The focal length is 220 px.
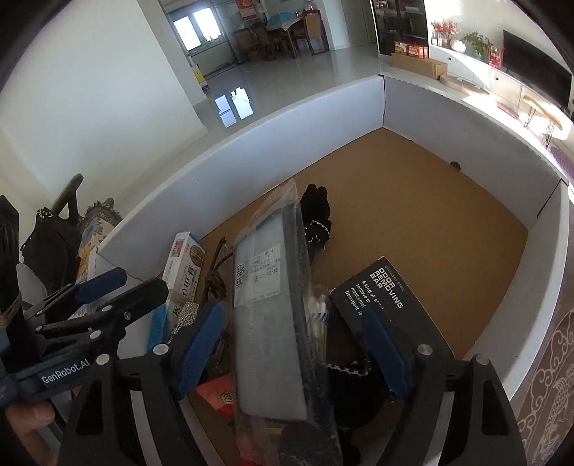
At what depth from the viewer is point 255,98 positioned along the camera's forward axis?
80.19 inches

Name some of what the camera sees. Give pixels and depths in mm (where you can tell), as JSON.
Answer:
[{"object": "black box", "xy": [387, 294], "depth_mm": 158}, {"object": "bagged phone case", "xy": [269, 323]}, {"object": "red packet", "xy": [222, 394], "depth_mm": 154}, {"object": "black glove", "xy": [317, 215], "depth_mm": 218}, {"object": "box floor", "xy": [430, 201], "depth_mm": 225}, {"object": "patterned cloth", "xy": [548, 394]}]

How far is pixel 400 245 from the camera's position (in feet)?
0.69

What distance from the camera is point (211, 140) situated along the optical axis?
5.526ft

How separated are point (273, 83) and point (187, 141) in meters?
1.46

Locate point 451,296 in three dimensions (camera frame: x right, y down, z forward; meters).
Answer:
(0.155, 0.049, 0.168)

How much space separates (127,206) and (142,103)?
2.817 ft

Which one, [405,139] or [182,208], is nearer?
[182,208]

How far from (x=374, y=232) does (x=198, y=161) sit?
20.1 centimetres

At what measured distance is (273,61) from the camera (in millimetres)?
2983

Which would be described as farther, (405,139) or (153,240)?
(405,139)

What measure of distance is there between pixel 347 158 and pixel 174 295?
11.06 inches

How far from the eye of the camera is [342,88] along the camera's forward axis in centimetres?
22.9

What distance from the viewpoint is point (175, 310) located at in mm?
200

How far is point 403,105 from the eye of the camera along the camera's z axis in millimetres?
250

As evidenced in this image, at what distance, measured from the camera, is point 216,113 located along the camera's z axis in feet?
6.75

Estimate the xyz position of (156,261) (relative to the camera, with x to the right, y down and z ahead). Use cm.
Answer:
(-17.8, 2.0, 25.4)

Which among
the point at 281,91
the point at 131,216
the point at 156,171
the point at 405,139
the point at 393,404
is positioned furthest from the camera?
the point at 281,91
